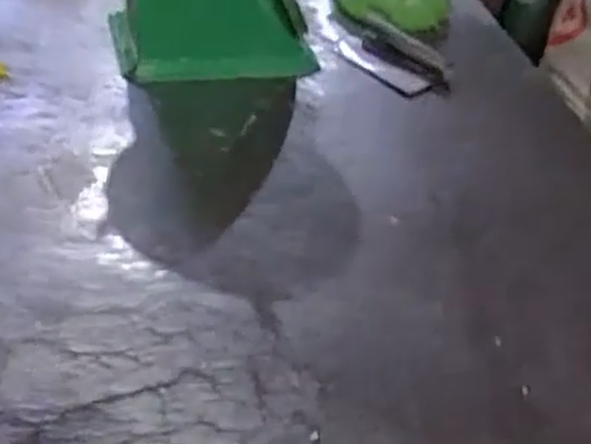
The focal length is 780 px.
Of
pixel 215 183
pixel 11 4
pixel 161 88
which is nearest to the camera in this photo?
pixel 215 183

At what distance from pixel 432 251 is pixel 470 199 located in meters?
0.11

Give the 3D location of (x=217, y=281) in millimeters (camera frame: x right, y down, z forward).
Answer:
(-76, 58, 759)

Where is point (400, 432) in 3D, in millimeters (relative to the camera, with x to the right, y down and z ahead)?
(86, 174, 651)

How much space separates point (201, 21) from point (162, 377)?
0.56m

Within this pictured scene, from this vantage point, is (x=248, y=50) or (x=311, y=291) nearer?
(x=311, y=291)

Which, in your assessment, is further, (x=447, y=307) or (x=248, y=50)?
(x=248, y=50)

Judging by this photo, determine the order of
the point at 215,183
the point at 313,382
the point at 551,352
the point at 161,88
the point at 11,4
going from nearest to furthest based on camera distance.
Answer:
the point at 313,382 < the point at 551,352 < the point at 215,183 < the point at 161,88 < the point at 11,4

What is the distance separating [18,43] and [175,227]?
0.40 meters

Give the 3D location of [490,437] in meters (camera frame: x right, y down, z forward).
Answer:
(0.164, 0.182, 0.668)

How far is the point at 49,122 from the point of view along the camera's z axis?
90.5 cm

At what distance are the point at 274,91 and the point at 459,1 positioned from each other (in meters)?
0.36

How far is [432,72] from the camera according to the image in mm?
1085

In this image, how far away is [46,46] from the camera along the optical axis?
1029mm

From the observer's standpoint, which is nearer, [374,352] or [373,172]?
[374,352]

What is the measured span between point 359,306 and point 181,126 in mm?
333

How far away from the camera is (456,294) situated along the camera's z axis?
78.8 centimetres

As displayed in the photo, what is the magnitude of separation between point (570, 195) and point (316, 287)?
352mm

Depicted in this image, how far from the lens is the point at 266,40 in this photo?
42.27 inches

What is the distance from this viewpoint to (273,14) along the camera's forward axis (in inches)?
41.17

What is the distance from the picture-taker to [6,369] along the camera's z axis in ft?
2.12

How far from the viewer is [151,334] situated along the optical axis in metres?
0.70

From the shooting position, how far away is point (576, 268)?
85.6 centimetres
